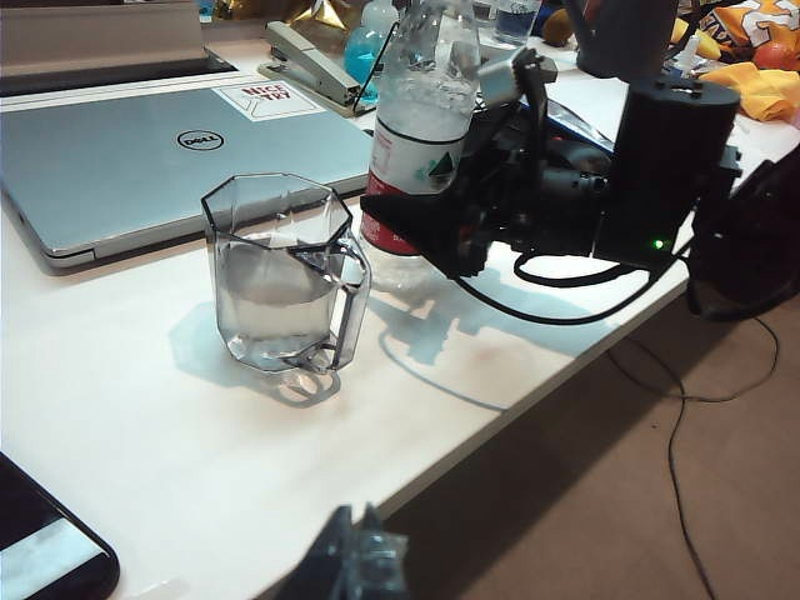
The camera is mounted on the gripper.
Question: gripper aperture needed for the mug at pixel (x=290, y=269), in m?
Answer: Approx. 0.089m

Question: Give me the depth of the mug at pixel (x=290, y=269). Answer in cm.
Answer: Approx. 29.9cm

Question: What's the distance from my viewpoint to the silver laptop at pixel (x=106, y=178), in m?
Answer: Approx. 0.454m

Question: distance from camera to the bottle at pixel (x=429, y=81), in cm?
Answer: Approx. 33.5cm

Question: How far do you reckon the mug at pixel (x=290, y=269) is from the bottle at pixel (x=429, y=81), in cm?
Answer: Approx. 14.0cm

